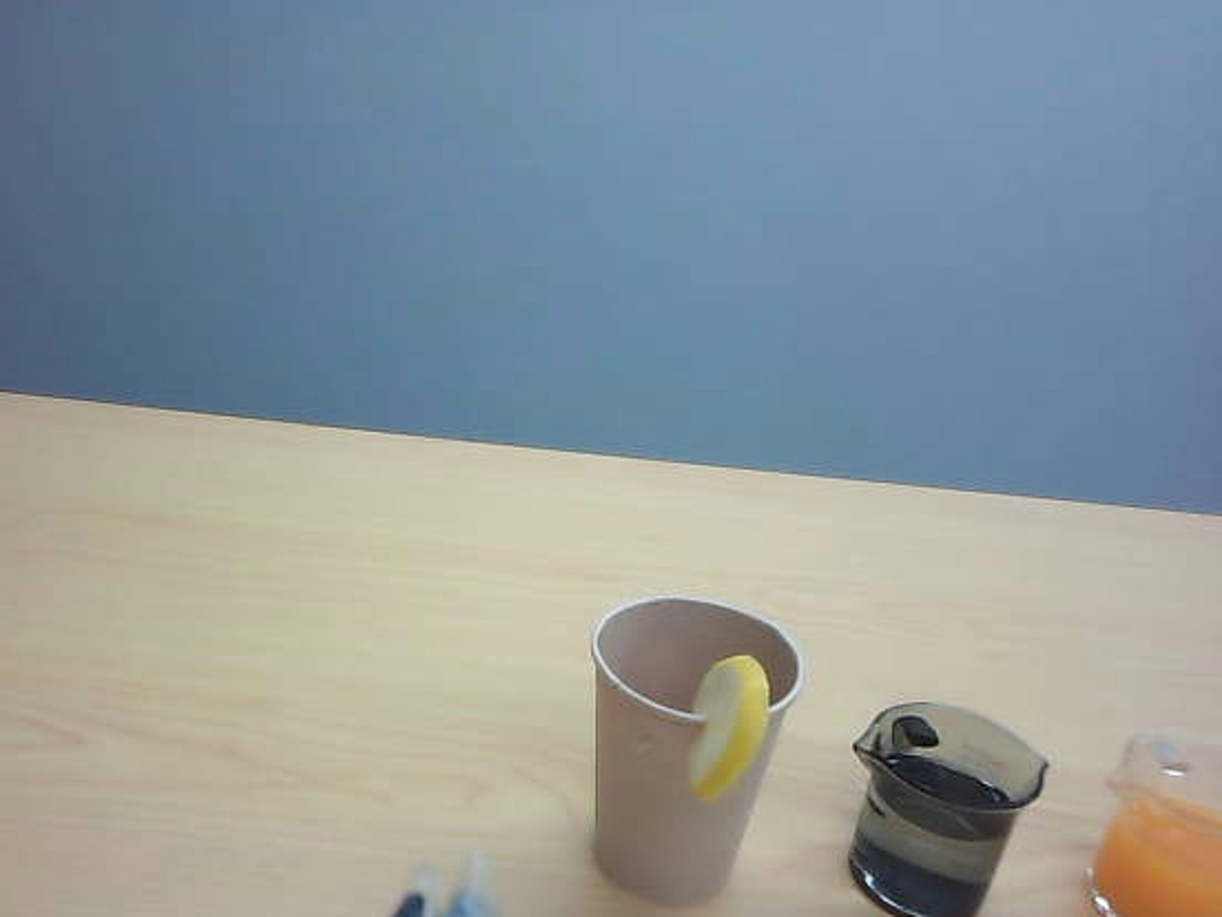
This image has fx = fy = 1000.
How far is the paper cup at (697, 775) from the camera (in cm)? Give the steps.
True size ≈ 10.8 cm
Endpoints: (697, 601), (697, 900)
Size in the image = 900 - 601 = 299 px
Distance from the camera = focal length × true size / size in the image = 1000 × 10.8 / 299 = 36.1 cm
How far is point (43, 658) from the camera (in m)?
0.474
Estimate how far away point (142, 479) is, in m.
0.655
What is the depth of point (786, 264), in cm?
68.1
